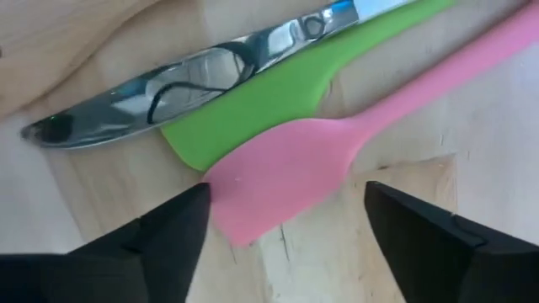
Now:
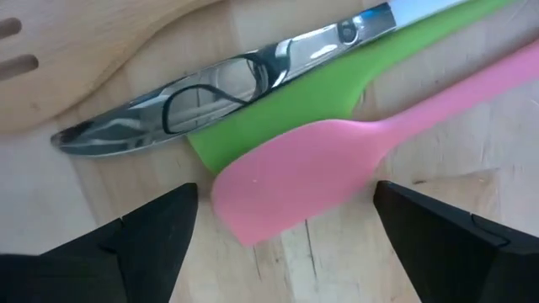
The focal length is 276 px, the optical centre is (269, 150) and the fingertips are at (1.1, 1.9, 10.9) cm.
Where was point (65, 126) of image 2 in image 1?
[35, 117]
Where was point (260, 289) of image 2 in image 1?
[236, 272]
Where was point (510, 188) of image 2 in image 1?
[465, 172]
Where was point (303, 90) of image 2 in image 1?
[273, 81]
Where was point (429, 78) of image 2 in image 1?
[392, 68]
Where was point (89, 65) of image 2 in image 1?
[57, 54]
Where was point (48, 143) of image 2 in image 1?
[17, 135]
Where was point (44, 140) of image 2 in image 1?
[12, 133]
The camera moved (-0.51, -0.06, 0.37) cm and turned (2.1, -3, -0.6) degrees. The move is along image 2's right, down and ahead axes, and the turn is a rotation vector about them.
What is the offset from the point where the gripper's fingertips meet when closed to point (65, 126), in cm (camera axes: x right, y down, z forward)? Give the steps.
Match in image 1: (35, 117)
Lens distortion: small
With the camera's turn undone = (35, 117) rotated by (-2.1, 3, 0.6) degrees = (60, 126)
Shift in x = 60 - 65 = -5 px, too small to triangulate
Depth by eye ≈ 9.7 cm
Right of the camera = (x - centre x) × depth / focal length = (65 - 269) × 9.7 / 276 = -7.2 cm
Down from the camera = (y - centre y) × depth / focal length = (126 - 150) × 9.7 / 276 = -0.8 cm
Offset = (right, down, depth) - fingertips = (-7.2, -0.8, 9.7) - (1.1, 1.9, 10.9) = (-8.3, -2.7, -1.2) cm
Between the fingers? no
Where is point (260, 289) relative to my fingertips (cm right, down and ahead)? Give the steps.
Match in image 1: (236, 272)
Lens distortion: small, but the shift is too small to rely on once the turn is undone
Depth by eye ≈ 11.0 cm
Right of the camera = (x - centre x) × depth / focal length = (260 - 269) × 11.0 / 276 = -0.4 cm
Down from the camera = (y - centre y) × depth / focal length = (289 - 150) × 11.0 / 276 = 5.5 cm
Offset = (right, down, depth) - fingertips = (-0.4, 5.5, 11.0) - (1.1, 1.9, 10.9) = (-1.5, 3.6, 0.1) cm
Between the fingers? no
